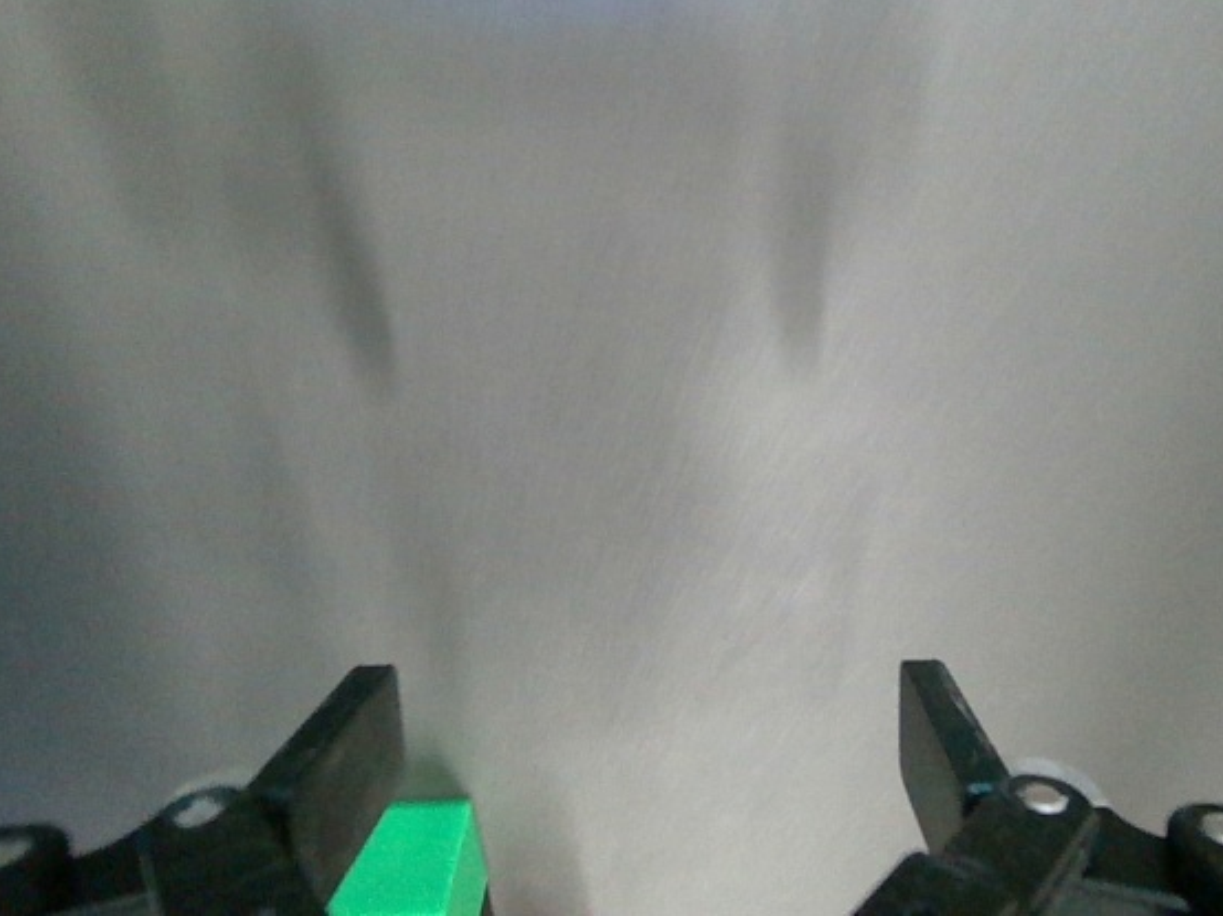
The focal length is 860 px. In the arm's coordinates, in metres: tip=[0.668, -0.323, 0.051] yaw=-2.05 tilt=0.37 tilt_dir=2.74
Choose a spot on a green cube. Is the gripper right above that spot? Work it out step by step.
Green cube: at (409, 864)
Going straight down, the gripper lands at: (657, 569)
Gap right in the picture ≈ -0.066 m
Gap up in the picture ≈ -0.074 m
Picture right, in the arm's axes = (cos(yaw), sin(yaw)) = (cos(-2.05), sin(-2.05)) = (-0.461, -0.887)
Picture up, in the arm's axes = (-sin(yaw), cos(yaw)) = (0.887, -0.461)
Move = gap right * picture right + gap up * picture up = -0.066 * (-0.461, -0.887) + (-0.074) * (0.887, -0.461) = (-0.035, 0.093) m
Goal = tip + move = (0.668, -0.323) + (-0.035, 0.093) = (0.633, -0.230) m
Length of the move = sqrt((-0.035)^2 + 0.093^2) = 0.099 m
Lined up (within 0.02 m)? 0.099 >= 0.02, so no
